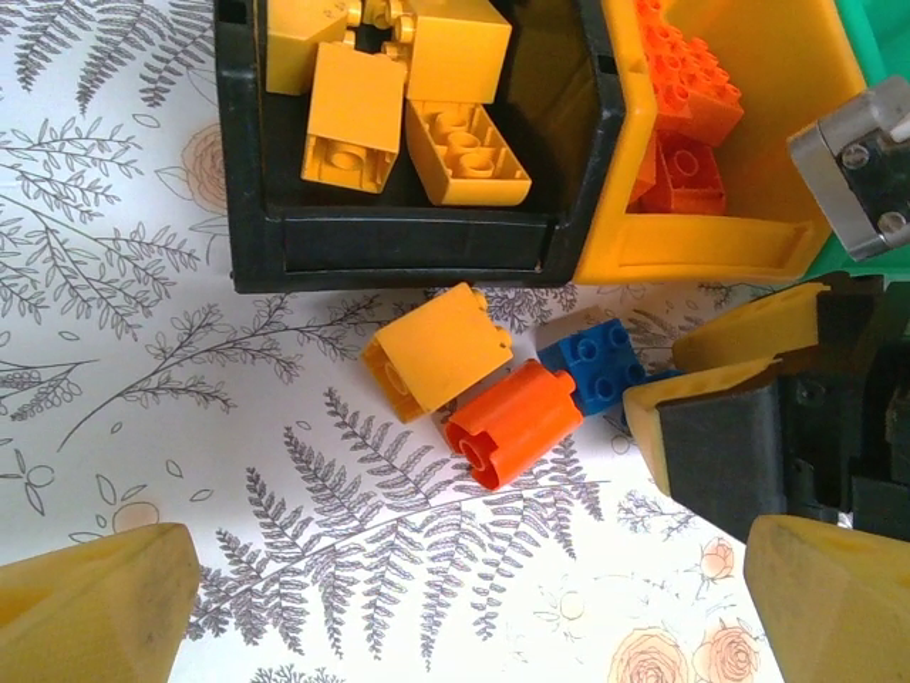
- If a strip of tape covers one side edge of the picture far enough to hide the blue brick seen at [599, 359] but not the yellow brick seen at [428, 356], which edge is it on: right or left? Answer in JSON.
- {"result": "right"}
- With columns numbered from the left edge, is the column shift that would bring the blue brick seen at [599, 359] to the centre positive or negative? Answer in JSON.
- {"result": "negative"}
